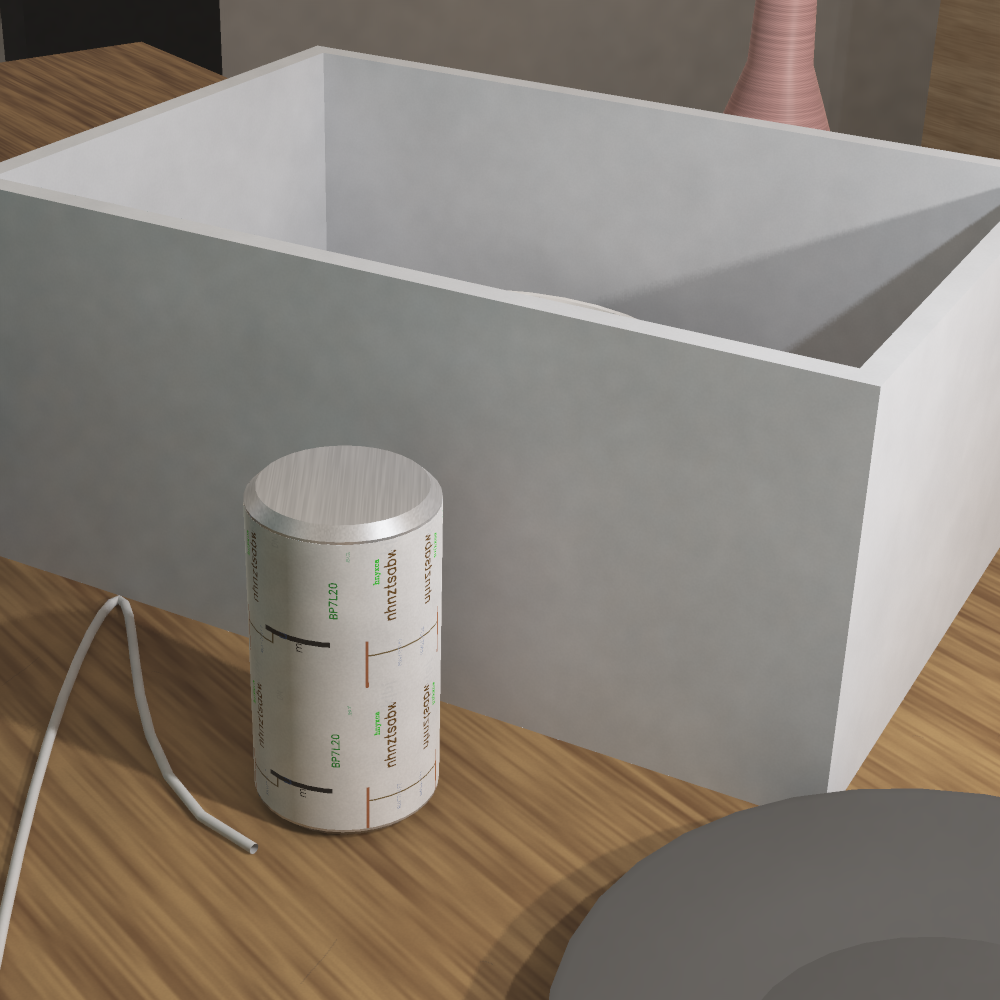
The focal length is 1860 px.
### Is the can at pixel (344, 636) further away from the camera than the spot at pixel (264, 438)?
(1) No
(2) Yes
1

### What depth does the camera see the spot at pixel (653, 557) at?
(1) 0.65 m
(2) 1.34 m
(3) 0.31 m
(4) 2.77 m
1

### What's the depth to the spot at pixel (932, 237)?
(1) 3.50 m
(2) 1.69 m
(3) 0.81 m
3

### how much behind the spot at pixel (905, 546) is the spot at pixel (302, 186)
(1) 0.60 m
(2) 1.31 m
(3) 0.27 m
(4) 2.87 m
3

### farther from camera: the spot at pixel (463, 254) than the spot at pixel (890, 628)?
(1) No
(2) Yes
2

